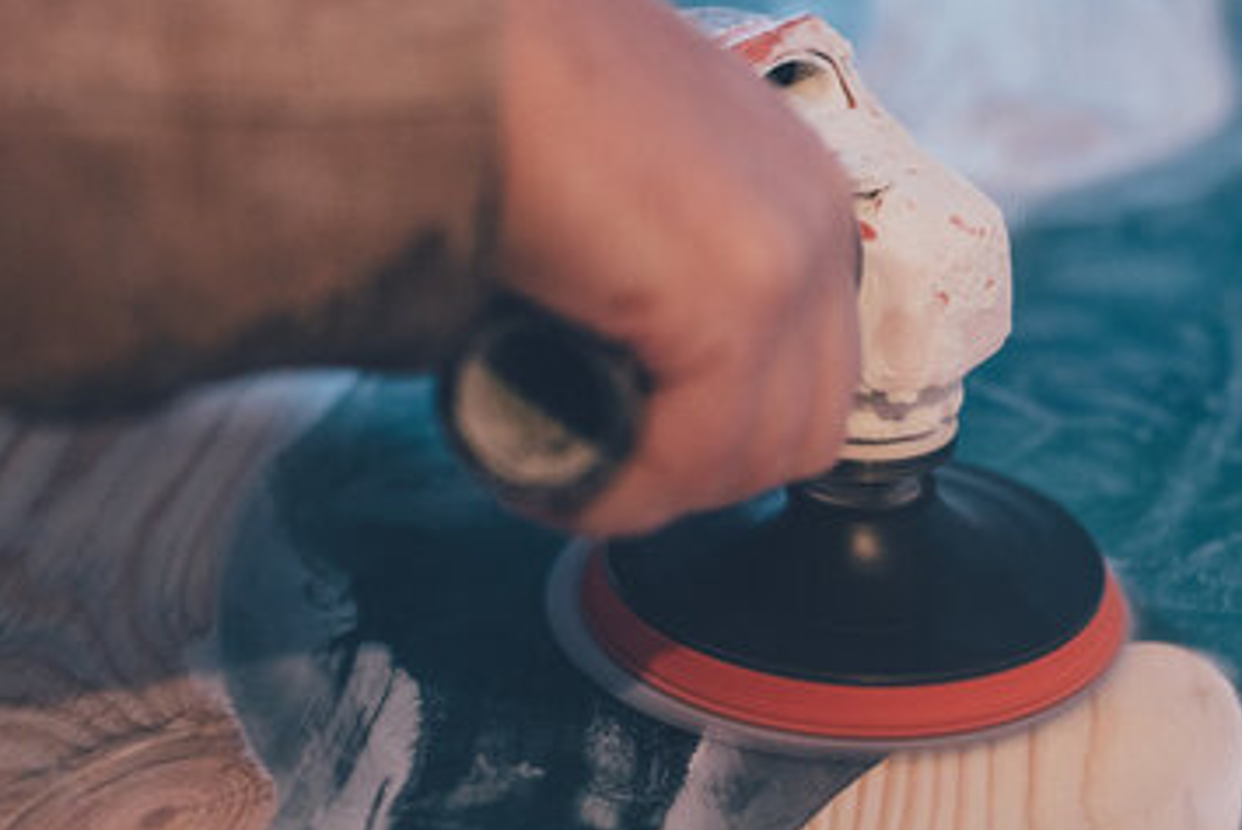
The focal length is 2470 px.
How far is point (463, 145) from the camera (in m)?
0.408
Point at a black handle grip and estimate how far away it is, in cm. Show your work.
Position in the image: (544, 407)
Endpoints: (477, 330), (603, 485)
Apparent size = √((603 - 477)² + (485 - 330)²) = 200 px
True size ≈ 3.6 cm
Depth = focal length · true size / apparent size = 2470 · 3.6 / 200 = 44.5 cm
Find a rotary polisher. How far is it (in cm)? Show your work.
Position in the image: (841, 544)
Endpoints: (715, 12), (876, 747)
Apparent size = √((876 - 715)² + (747 - 12)²) = 752 px
True size ≈ 16.6 cm
Depth = focal length · true size / apparent size = 2470 · 16.6 / 752 = 54.5 cm
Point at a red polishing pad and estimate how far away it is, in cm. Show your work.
Position in the image: (830, 618)
Endpoints: (558, 632), (1124, 611)
Apparent size = √((1124 - 558)² + (632 - 611)²) = 566 px
True size ≈ 12.6 cm
Depth = focal length · true size / apparent size = 2470 · 12.6 / 566 = 55.0 cm
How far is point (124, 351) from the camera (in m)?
0.407
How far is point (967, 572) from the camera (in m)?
0.568
